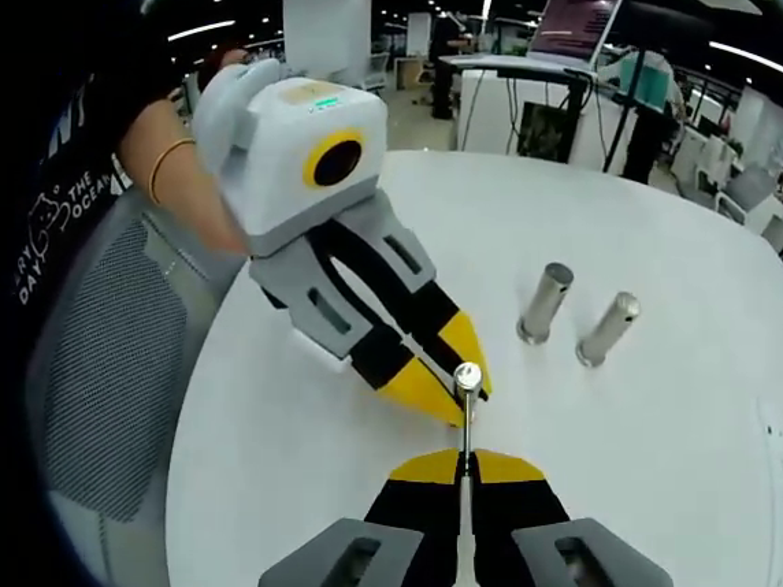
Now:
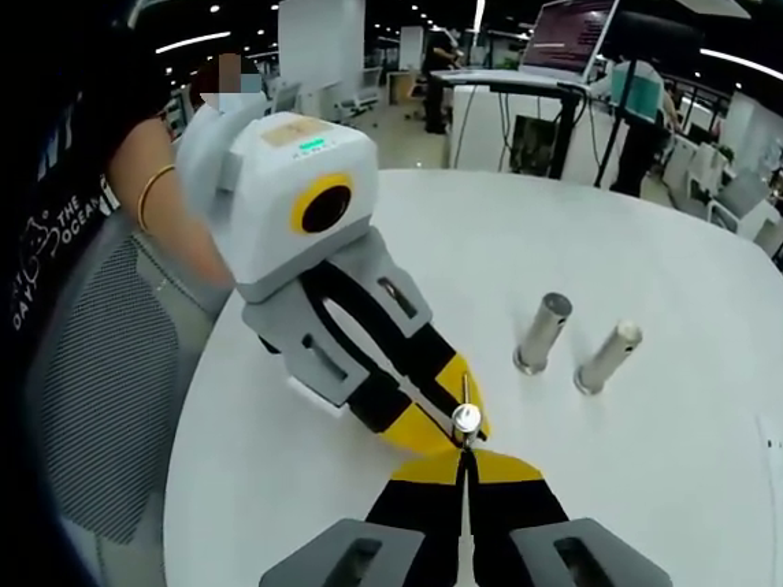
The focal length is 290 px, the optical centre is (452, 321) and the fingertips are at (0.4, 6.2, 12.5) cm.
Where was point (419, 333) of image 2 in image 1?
[423, 288]
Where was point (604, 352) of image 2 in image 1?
[604, 323]
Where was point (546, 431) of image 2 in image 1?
[548, 400]
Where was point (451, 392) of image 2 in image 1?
[453, 347]
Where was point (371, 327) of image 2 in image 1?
[376, 284]
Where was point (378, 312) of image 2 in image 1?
[384, 268]
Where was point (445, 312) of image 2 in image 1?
[451, 282]
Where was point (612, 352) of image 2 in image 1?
[612, 323]
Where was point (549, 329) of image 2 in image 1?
[551, 297]
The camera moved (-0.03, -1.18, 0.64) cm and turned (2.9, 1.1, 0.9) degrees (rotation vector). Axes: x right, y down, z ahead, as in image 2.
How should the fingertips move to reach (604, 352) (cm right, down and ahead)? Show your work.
Match in image 1: (604, 323)
Lens distortion: too large to triangulate
Depth by eye ≈ 17.0 cm
Right of the camera ≈ 9.9 cm
Down from the camera ≈ 2.0 cm
From the fingertips = (right, down, depth) - fingertips = (9.9, 2.0, 17.0) - (0.4, 6.2, 12.5) = (9.5, -4.2, 4.5) cm
Between the fingers? no
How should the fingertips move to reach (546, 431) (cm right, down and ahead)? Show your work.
Match in image 1: (548, 400)
Lens distortion: too large to triangulate
Depth by eye ≈ 17.9 cm
Right of the camera ≈ 6.4 cm
Down from the camera ≈ 7.5 cm
From the fingertips = (right, down, depth) - fingertips = (6.4, 7.5, 17.9) - (0.4, 6.2, 12.5) = (6.0, 1.3, 5.4) cm
Between the fingers? no
